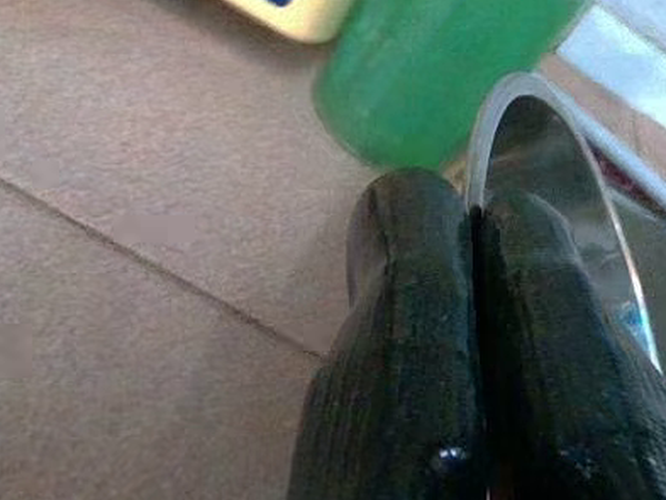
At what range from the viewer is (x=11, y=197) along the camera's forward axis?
0.521 ft

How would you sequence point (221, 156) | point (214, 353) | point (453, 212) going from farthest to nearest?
point (221, 156) > point (214, 353) > point (453, 212)

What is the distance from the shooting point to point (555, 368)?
61 mm

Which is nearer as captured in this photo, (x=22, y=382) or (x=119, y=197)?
(x=22, y=382)

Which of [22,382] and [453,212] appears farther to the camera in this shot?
[22,382]

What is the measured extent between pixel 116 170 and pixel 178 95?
0.127 ft

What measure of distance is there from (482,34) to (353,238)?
0.120m

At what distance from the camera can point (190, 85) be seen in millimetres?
210

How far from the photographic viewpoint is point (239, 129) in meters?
0.208

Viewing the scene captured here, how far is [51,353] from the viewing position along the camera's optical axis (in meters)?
0.142

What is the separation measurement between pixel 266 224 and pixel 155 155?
0.114ft

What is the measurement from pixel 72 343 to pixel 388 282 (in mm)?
96

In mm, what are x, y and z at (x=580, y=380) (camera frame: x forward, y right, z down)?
(60, 22, 12)

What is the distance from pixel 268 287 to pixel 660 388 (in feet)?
0.413

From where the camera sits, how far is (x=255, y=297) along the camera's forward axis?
0.173 m

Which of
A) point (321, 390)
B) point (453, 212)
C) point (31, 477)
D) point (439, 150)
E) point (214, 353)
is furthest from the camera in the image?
point (439, 150)

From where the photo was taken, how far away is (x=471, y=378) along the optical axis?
61 millimetres

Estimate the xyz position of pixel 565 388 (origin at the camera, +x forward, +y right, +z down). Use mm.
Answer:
(60, 21, 12)

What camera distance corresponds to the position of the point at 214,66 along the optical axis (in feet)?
0.722

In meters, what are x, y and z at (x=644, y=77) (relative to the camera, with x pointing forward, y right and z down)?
(0.365, 0.178, -0.098)

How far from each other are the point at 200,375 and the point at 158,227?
0.131ft

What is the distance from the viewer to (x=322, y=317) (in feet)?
0.590

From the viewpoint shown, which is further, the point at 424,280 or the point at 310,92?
the point at 310,92
